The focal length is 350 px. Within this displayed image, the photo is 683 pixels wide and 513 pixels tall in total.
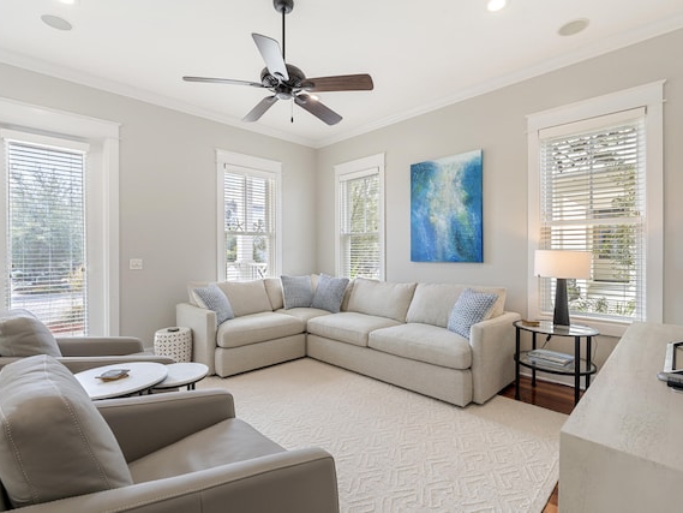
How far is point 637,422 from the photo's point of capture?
926 millimetres

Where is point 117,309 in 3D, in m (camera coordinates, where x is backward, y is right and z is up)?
(-3.66, -2.32, -0.55)

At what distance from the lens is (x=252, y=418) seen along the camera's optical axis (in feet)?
8.49

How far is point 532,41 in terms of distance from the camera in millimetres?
2810

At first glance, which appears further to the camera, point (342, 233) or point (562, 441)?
point (342, 233)

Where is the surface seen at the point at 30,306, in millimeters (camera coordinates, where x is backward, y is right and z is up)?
(-3297, -2884, -468)

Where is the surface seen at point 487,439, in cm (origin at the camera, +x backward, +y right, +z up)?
(-226, 96, -120)

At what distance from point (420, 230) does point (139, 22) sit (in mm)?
3195

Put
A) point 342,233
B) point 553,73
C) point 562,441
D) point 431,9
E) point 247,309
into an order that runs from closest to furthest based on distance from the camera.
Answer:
point 562,441
point 431,9
point 553,73
point 247,309
point 342,233

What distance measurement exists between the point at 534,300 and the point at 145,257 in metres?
4.04

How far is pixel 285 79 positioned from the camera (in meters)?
2.38

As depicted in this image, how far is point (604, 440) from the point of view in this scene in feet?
2.69

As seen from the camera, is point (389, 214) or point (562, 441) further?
point (389, 214)

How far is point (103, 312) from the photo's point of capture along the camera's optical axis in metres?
3.69

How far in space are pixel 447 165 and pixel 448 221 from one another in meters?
0.63

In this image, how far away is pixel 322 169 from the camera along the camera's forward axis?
545 centimetres

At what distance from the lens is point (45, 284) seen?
11.1 ft

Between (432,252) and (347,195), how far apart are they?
1712mm

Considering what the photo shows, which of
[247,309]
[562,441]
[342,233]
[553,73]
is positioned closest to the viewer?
[562,441]

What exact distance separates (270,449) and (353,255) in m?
3.83

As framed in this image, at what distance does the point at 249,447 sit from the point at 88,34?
3.33 meters

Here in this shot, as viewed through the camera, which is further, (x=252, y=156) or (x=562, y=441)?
(x=252, y=156)

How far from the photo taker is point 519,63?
3.14 m
